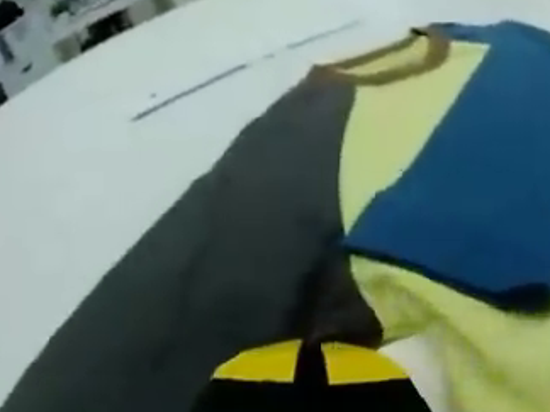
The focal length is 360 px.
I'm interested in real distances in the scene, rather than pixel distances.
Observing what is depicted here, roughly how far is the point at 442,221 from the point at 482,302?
1.70 inches

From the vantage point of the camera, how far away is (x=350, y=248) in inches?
6.00

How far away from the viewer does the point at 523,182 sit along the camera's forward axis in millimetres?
148

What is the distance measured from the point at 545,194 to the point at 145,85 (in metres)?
0.41

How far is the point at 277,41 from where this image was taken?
0.38m

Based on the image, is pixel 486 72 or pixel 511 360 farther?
pixel 486 72

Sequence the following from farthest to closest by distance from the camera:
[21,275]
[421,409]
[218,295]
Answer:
1. [21,275]
2. [218,295]
3. [421,409]

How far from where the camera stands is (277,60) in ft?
1.12

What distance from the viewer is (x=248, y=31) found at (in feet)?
1.46

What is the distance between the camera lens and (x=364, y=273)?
0.14 meters

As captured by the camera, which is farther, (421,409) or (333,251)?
(333,251)

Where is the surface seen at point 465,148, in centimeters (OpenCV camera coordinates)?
(10.4, -3.1, 17.6)

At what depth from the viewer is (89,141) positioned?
32.9 centimetres

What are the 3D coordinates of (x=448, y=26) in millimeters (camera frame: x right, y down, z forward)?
(173, -183, 301)

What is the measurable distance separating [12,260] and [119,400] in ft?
0.56

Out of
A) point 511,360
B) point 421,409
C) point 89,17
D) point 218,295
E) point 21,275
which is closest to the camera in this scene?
point 421,409

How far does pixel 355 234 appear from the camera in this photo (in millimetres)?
155

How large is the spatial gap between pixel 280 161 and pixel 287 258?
7.3cm

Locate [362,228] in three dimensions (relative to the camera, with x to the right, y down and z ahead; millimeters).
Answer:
(39, 10, 157)

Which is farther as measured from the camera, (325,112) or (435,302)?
(325,112)

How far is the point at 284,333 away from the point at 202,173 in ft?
0.42

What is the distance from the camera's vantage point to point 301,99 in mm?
259

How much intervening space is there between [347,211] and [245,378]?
0.10 meters
